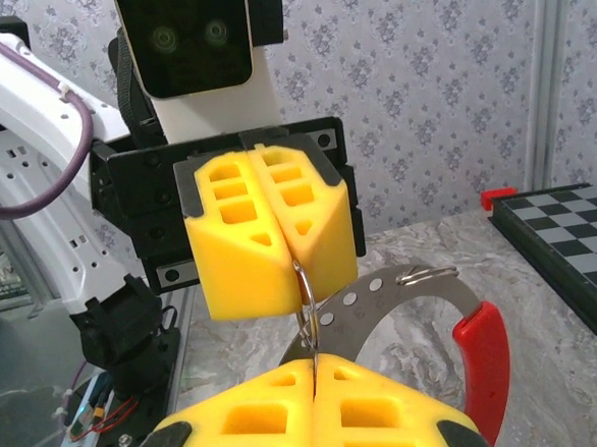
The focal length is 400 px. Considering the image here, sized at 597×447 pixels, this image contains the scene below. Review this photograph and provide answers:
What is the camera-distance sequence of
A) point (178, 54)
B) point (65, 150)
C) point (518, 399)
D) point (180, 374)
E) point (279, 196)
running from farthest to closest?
point (180, 374) → point (518, 399) → point (65, 150) → point (178, 54) → point (279, 196)

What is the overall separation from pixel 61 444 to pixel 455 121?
797 millimetres

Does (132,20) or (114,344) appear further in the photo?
(114,344)

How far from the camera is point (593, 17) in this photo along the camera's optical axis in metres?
0.635

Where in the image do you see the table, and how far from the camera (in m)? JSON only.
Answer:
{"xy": [583, 422], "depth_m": 0.361}

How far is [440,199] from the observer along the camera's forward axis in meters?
0.827

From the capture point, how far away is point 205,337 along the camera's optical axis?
0.581m

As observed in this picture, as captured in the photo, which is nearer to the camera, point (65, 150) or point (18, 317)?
point (65, 150)

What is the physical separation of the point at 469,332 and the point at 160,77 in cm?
13.9

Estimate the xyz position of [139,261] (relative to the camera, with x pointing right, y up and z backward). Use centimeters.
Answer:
(-31.0, -7.4, -78.0)

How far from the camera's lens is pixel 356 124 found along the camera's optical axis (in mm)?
740

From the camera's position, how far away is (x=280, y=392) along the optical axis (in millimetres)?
74

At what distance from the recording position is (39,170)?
0.402 m

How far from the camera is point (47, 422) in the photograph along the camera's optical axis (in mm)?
493

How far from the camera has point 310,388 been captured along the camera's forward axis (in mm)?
75

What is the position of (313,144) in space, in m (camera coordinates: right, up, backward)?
(0.006, 0.029, -0.147)

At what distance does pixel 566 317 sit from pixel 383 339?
0.229 metres

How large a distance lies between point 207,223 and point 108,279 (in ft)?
1.249

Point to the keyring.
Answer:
(389, 289)
